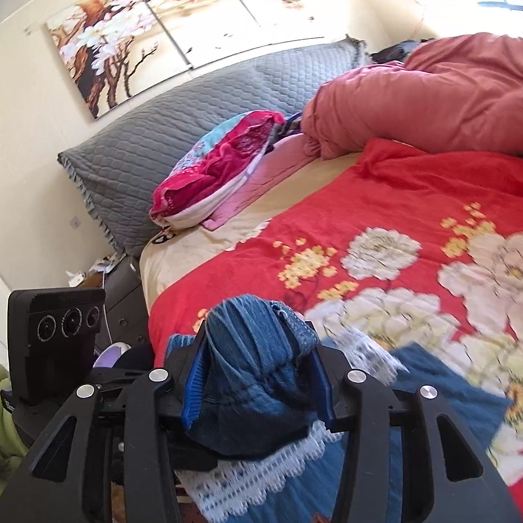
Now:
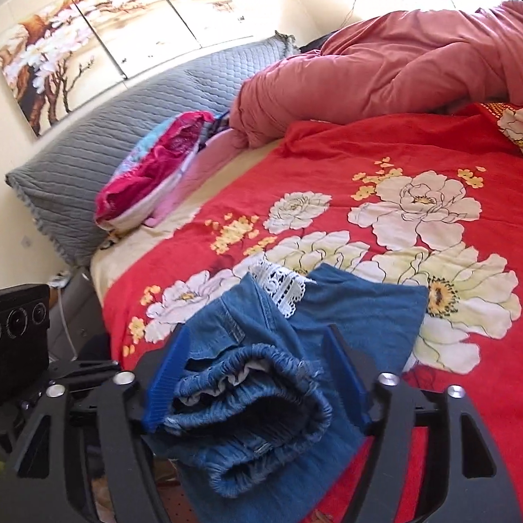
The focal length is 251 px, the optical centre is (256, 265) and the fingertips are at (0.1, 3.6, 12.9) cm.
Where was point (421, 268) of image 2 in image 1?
[505, 363]
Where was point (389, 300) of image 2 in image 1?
[475, 409]
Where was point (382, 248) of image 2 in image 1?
[471, 327]
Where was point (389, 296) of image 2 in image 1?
[476, 403]
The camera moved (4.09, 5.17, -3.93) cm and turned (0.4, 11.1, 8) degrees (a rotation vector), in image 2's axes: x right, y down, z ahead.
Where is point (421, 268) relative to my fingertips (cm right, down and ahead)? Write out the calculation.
Same point in image 1: (505, 363)
Lens distortion: too large to triangulate
Depth ≈ 19.5 cm
Right of the camera ≈ 15.1 cm
Down from the camera ≈ 0.2 cm
From the fingertips = (right, down, depth) - fingertips = (15.1, 0.2, 19.5) - (0.1, 3.6, 12.9) = (15.0, -3.4, 6.6) cm
Would the fingertips close on that exact spot? no
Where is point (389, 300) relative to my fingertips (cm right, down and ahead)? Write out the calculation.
Same point in image 1: (475, 409)
Lens distortion: too large to triangulate
Depth ≈ 16.2 cm
Right of the camera ≈ 9.6 cm
Down from the camera ≈ 2.5 cm
From the fingertips = (right, down, depth) - fingertips = (9.6, 2.5, 16.2) - (0.1, 3.6, 12.9) = (9.5, -1.1, 3.3) cm
Would the fingertips close on that exact spot? no
